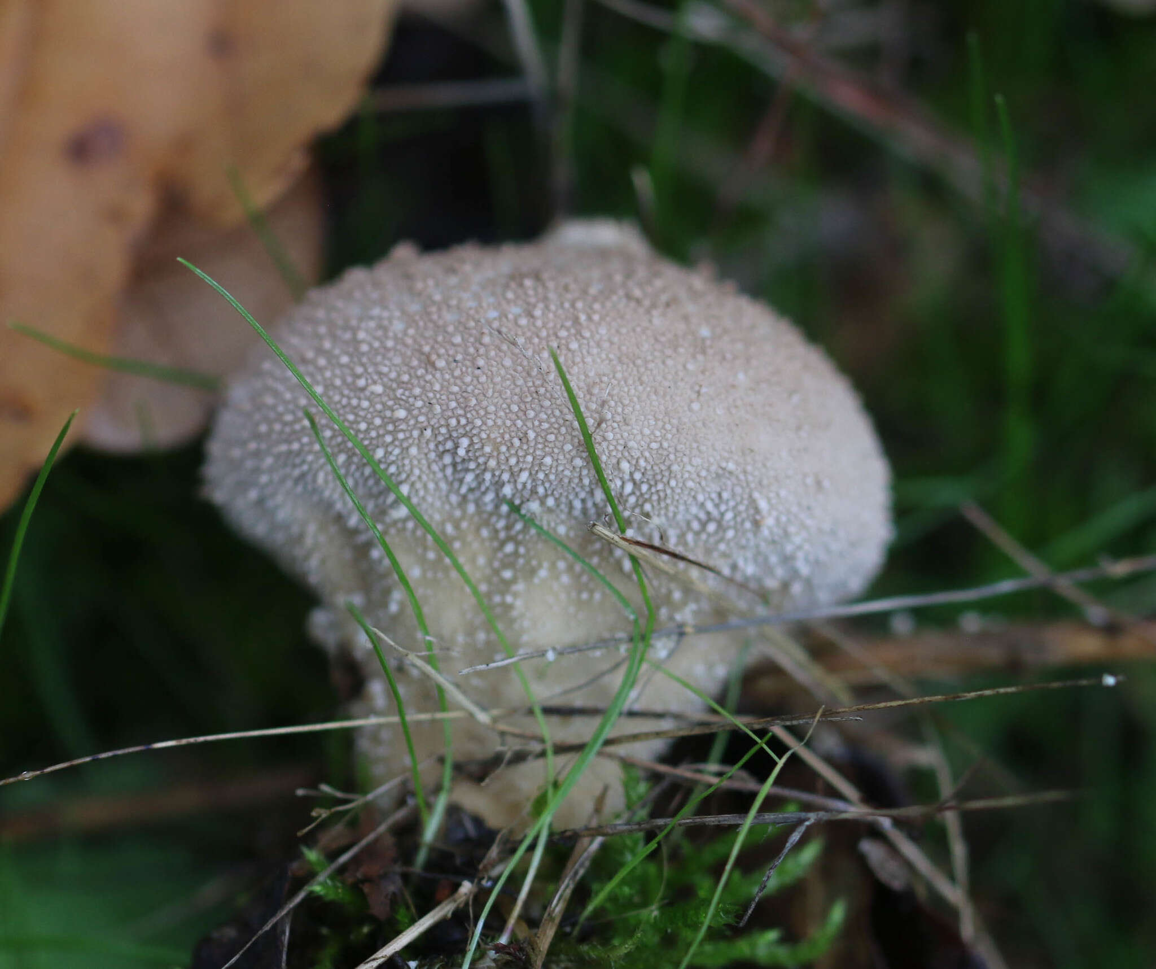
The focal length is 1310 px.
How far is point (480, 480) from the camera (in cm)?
7.6
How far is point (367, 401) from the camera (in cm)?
7.6
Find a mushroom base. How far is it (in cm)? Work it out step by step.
Pixel: (509, 694)
Edge pixels: (359, 749), (720, 687)
Size in the image = sqrt((720 - 359)**2 + (749 - 687)**2) = 366 px
True size ~ 2.3 cm
Distance = focal length * true size / size in the image = 1310 * 2.3 / 366 = 8.2 cm
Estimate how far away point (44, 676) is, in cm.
10.3
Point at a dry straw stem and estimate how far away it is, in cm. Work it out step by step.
Pixel: (815, 816)
Edge pixels: (556, 835), (1069, 798)
Size in the image = sqrt((1069 - 556)**2 + (835 - 798)**2) = 514 px
True size ~ 3.0 cm
Distance = focal length * true size / size in the image = 1310 * 3.0 / 514 = 7.6 cm
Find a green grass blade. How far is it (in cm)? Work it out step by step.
Pixel: (399, 495)
Edge pixels: (186, 259), (551, 777)
Size in the image = sqrt((551 - 186)**2 + (777 - 259)**2) = 634 px
True size ~ 3.6 cm
Distance = focal length * true size / size in the image = 1310 * 3.6 / 634 = 7.4 cm
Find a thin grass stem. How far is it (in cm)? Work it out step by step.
Pixel: (122, 362)
Edge pixels: (8, 327), (219, 388)
Size in the image = sqrt((219 - 8)**2 + (388 - 327)**2) = 220 px
True size ~ 1.5 cm
Distance = focal length * true size / size in the image = 1310 * 1.5 / 220 = 8.9 cm
